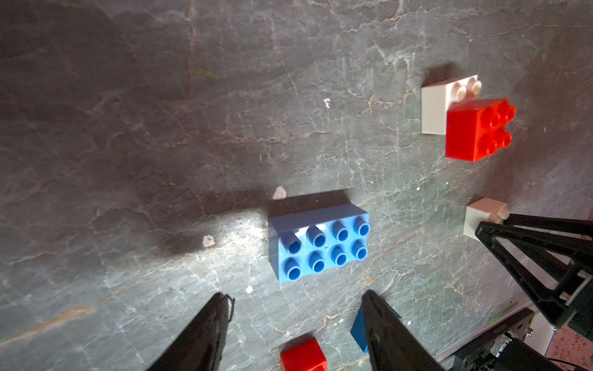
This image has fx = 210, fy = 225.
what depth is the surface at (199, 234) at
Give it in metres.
0.116 metres or so.
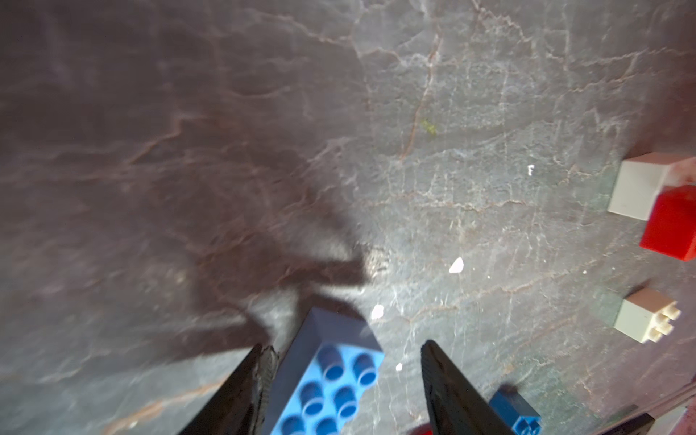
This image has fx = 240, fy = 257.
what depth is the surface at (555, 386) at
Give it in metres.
0.226 metres or so.
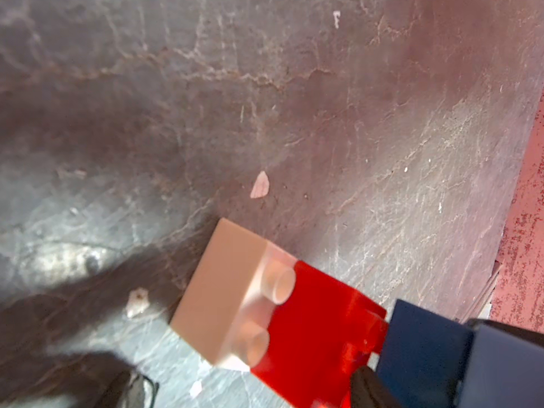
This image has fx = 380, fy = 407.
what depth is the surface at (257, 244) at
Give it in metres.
0.100 metres or so.
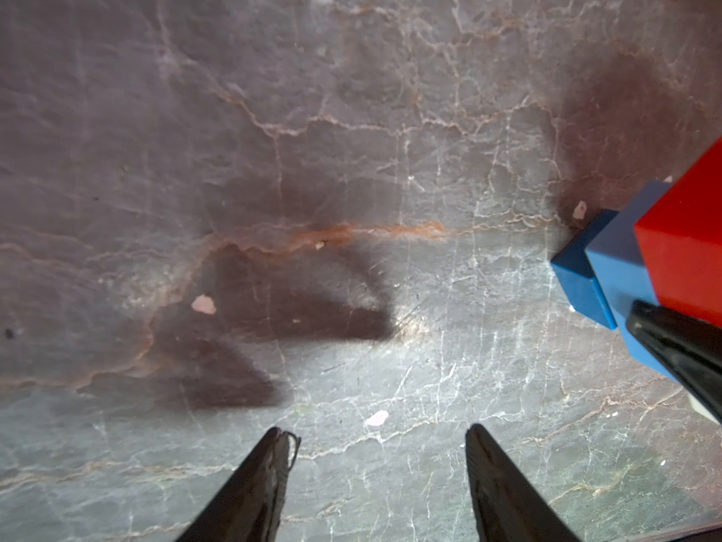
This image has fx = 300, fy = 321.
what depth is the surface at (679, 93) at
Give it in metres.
0.114 metres or so.
